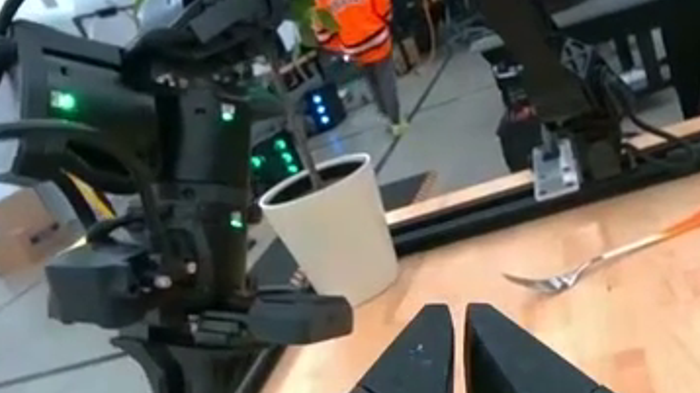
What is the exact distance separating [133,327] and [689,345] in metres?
0.369

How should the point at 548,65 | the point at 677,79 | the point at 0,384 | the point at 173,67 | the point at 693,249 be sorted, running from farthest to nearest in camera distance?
the point at 0,384 → the point at 677,79 → the point at 548,65 → the point at 693,249 → the point at 173,67

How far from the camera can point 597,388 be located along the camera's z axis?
7.0 cm

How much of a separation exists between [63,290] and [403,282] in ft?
1.444

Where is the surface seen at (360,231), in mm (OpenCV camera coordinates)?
(13, 39, 697)

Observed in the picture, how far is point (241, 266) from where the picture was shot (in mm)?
362

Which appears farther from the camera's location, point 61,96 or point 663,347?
point 663,347

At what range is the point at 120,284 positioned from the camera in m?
0.325

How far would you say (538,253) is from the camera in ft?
2.139

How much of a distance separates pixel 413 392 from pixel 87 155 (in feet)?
0.988

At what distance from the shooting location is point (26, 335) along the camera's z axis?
4.588 metres

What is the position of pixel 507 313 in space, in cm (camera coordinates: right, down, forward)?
(14.6, 10.8, 57.0)

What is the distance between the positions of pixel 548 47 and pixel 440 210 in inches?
11.11

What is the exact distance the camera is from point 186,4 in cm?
38.1

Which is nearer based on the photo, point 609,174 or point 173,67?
point 173,67

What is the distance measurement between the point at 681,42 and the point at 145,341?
0.919 m

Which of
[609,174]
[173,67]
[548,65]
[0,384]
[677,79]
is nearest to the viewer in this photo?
[173,67]

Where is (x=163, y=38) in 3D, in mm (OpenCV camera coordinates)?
(-104, -89, 372)

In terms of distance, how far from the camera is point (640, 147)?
2.387 ft

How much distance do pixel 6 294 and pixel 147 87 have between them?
621.0 cm

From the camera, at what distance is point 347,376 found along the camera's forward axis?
0.583 m

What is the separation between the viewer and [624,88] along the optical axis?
2.214 ft
